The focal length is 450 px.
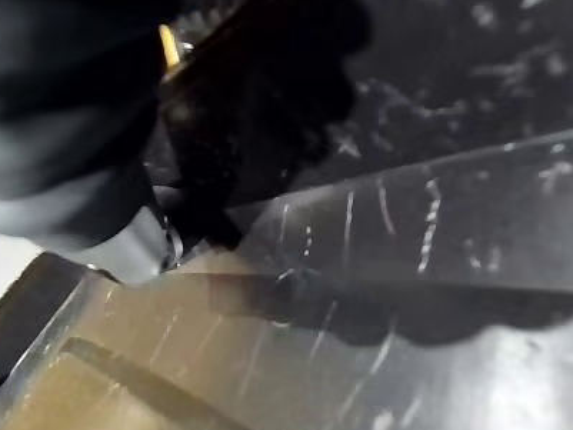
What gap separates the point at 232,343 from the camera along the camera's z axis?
0.091 m

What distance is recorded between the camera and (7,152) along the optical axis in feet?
0.195

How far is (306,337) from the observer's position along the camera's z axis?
7.8cm

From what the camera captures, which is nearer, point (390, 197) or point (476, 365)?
point (476, 365)

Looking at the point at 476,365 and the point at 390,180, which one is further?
the point at 390,180

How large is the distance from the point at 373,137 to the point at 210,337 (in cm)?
5.3

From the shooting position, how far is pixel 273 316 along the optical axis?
8.7 cm

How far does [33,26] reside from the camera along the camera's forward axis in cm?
4.9

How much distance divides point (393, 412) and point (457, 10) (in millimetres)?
57

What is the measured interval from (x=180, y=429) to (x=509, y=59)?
8.4 centimetres

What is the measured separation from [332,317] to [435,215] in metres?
0.024

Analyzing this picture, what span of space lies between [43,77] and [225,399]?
0.198 ft

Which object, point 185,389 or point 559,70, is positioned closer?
point 559,70

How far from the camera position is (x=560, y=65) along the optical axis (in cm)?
6.6

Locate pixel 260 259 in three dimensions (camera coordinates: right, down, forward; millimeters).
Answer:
(-6, 10, 99)

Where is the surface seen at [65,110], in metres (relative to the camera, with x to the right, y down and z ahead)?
(-0.030, -0.014, 0.060)

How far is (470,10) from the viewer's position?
0.220 ft

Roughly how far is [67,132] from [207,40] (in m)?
0.040

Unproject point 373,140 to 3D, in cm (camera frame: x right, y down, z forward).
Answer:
(1.7, -1.4, 8.9)

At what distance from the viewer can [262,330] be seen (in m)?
0.086

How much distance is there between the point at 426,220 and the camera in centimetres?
7.6
